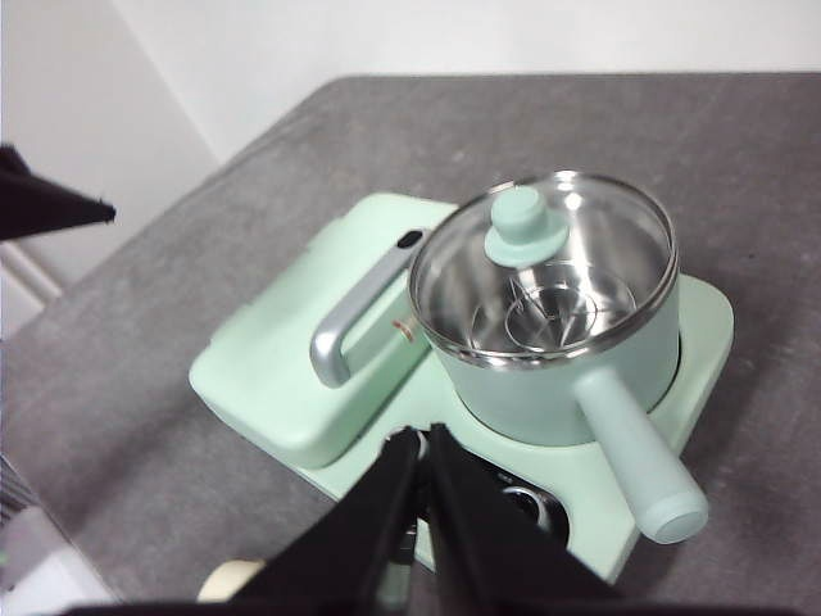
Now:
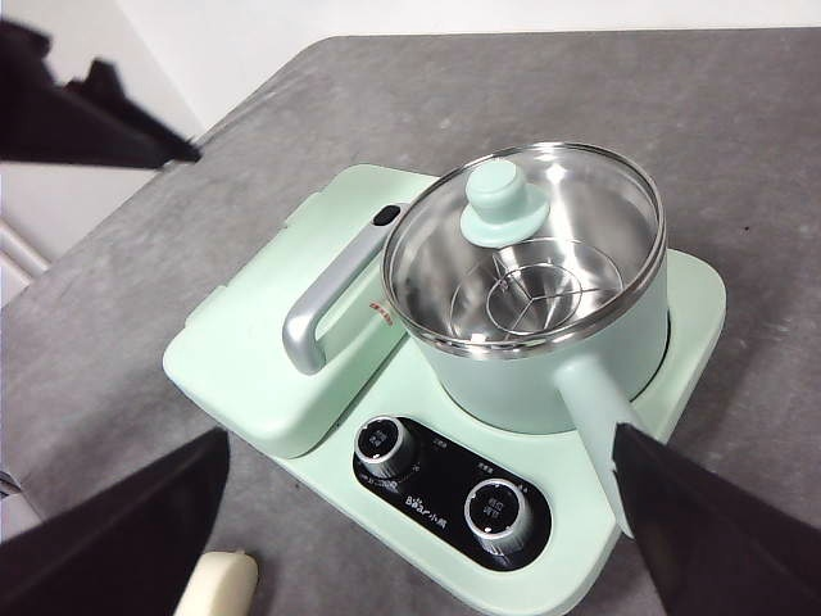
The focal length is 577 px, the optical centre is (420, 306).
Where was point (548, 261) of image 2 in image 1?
[564, 283]
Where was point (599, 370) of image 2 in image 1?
[616, 382]
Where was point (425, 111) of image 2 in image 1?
[438, 144]
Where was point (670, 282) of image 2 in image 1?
[681, 304]
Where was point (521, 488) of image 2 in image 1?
[540, 496]
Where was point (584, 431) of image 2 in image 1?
[604, 441]
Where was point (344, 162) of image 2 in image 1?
[360, 191]
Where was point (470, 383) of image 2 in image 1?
[492, 394]
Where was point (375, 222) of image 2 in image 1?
[398, 245]
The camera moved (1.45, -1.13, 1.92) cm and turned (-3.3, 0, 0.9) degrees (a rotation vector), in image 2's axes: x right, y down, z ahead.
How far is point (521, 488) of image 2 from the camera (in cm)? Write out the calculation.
Match in image 1: (540, 496)
Lens distortion: small
With the camera's turn undone = (540, 496) rotated by (3.3, 0, -0.9) degrees = (541, 458)
Disparity in y = 458 − 488 = -30 px
Pixels from centre = 458 − 306 = 152 px
Depth = (focal length × move down − pixels from centre × move ahead) / disparity = (577 × (-1.13) − 152 × 1.92) / (-30) = (-652.01 − 291.84) / (-30) = -943.85 / (-30) = 31.5 cm
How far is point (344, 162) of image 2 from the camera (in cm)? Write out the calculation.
Match in image 1: (360, 191)
Lens distortion: small
With the camera's turn undone = (360, 191) rotated by (3.3, 0, -0.9) degrees = (357, 157)
Disparity in x = 357 − 344 = 13 px
Pixels from centre = 357 − 420 = -63 px
Depth = (focal length × move right − pixels from centre × move ahead) / disparity = (577 × 1.45 − (-63) × 1.92) / 13 = (836.65 − (-120.96)) / 13 = 957.61 / 13 = 73.7 cm
